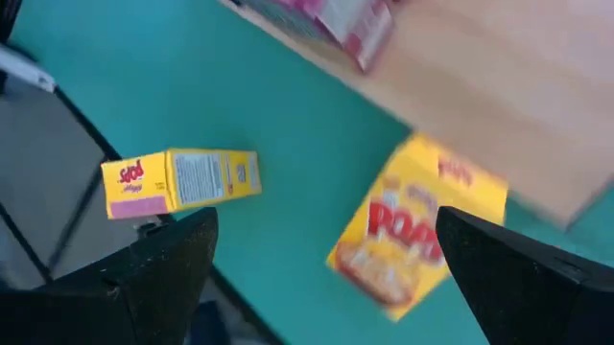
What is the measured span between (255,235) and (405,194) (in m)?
0.174

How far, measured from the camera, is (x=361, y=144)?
274mm

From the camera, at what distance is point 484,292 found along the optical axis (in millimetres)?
84

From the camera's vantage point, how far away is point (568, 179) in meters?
0.187

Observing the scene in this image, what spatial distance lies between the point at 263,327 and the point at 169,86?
0.930 ft

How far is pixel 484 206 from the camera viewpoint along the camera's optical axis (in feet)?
0.623

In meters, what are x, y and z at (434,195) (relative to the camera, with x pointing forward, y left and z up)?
(0.197, -0.080, -0.013)

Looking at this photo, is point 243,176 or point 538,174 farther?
point 243,176

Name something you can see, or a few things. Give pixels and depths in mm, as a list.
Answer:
- flat-lying yellow cardboard cereal box [416,230]: 202 mm

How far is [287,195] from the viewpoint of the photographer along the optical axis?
305 millimetres

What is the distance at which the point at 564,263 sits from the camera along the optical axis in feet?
0.217

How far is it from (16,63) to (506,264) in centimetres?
51.6

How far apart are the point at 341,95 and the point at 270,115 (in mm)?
74

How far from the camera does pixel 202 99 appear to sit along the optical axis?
1.102 ft

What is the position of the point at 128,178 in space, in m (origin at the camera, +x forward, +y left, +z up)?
(0.222, 0.129, -0.003)

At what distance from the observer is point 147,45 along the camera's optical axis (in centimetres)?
36.1

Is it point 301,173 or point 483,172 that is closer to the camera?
point 483,172
